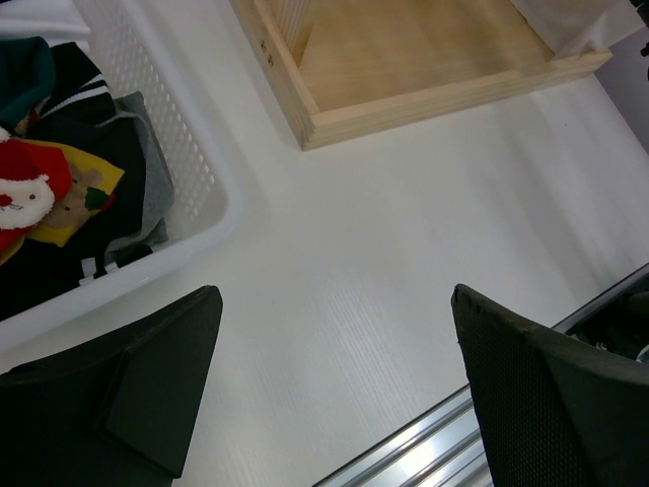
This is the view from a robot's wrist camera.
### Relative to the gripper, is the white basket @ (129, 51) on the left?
Yes

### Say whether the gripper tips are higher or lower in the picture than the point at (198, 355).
Higher

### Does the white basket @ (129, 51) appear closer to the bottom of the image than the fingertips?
No

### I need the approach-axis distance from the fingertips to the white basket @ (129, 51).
0.277 meters

